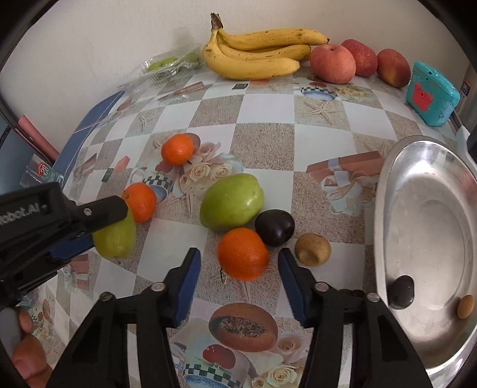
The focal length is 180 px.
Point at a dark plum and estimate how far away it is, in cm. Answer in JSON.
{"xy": [274, 227], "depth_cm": 12.3}
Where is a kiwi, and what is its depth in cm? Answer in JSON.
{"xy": [313, 249], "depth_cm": 10.9}
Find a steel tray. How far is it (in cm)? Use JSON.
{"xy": [387, 191], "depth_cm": 10.6}
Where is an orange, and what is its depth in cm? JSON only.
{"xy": [243, 254], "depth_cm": 11.0}
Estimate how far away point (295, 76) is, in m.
0.232
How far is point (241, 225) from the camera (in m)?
0.133
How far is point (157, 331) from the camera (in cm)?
4.9
